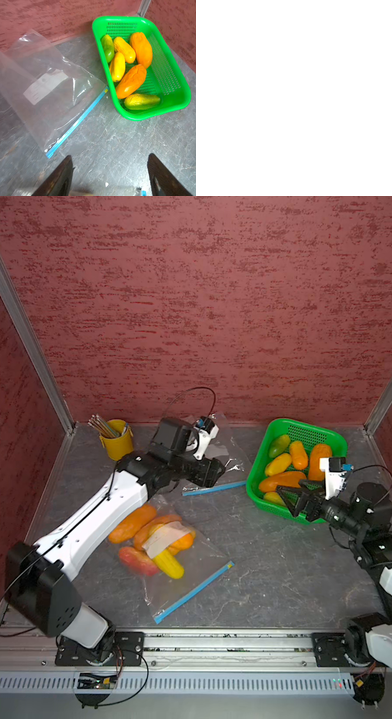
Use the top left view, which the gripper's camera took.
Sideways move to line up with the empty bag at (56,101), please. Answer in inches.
left by 6.8 inches
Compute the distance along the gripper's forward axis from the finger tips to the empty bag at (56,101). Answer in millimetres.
about 244 millimetres
